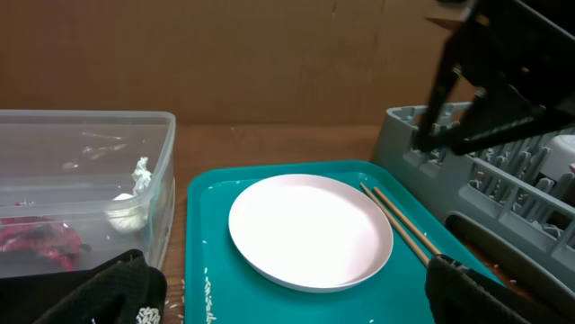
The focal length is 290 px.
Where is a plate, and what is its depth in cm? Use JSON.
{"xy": [310, 229], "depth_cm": 34.8}
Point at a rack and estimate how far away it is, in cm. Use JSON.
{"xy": [404, 135], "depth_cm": 42.9}
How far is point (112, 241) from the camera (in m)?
0.221
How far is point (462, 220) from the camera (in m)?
0.358
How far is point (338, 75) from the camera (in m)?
0.601
